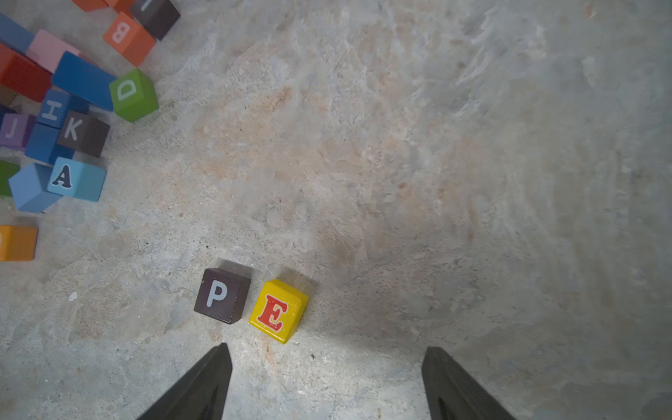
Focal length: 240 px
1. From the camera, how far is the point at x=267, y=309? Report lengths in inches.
Roughly 6.2 in.
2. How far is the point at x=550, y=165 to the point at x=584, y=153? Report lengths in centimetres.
Roughly 2.1 cm.
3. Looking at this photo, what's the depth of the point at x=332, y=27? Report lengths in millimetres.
Roughly 198 mm.
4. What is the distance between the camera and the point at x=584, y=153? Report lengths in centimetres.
Roughly 15.6 cm.
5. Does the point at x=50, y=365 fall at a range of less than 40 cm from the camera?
Yep.
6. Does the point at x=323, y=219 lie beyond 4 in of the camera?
Yep.
